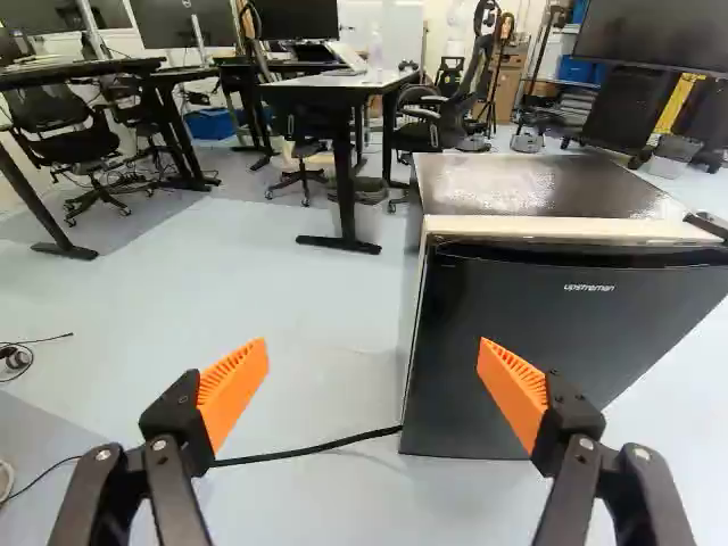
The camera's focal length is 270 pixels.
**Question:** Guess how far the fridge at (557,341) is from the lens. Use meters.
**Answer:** Approx. 0.463 meters

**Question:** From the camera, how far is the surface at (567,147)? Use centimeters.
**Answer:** Approx. 361.2 centimeters

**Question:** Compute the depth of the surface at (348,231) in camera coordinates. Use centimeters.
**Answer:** Approx. 159.6 centimeters

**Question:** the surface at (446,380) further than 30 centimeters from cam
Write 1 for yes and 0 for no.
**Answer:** 1

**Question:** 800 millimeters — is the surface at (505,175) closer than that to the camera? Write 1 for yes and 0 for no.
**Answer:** 1

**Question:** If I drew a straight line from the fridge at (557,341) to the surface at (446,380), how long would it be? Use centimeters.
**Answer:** Approx. 21.9 centimeters

